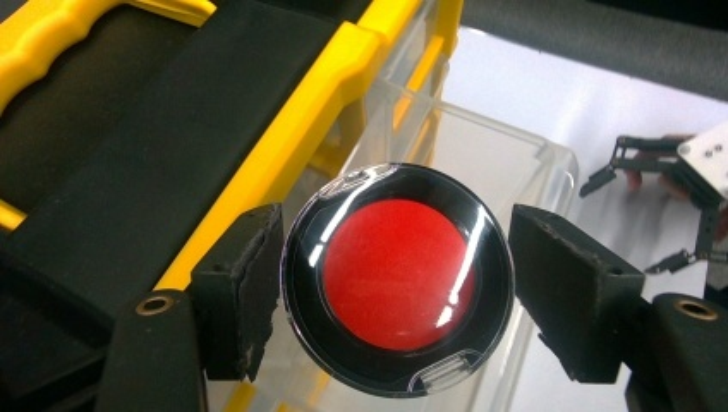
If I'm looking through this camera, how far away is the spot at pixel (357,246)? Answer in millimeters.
The camera is 86 mm from the spot at pixel (357,246).
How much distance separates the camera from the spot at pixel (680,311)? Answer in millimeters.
Close to 61 mm.
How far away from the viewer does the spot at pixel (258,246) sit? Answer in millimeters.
78 mm from the camera.
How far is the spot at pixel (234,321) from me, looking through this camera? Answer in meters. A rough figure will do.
About 0.07 m.
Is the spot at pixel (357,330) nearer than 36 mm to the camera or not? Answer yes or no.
No.
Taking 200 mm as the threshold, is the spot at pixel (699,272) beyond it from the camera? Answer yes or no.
Yes.
